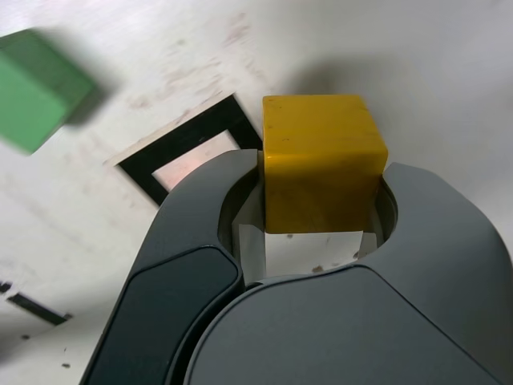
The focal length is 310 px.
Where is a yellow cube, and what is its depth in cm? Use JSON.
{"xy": [325, 148], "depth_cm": 9.6}
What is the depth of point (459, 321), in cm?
5.4
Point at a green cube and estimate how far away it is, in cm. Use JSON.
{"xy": [43, 87], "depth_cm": 14.5}
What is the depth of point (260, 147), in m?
0.211
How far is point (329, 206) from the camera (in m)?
0.106
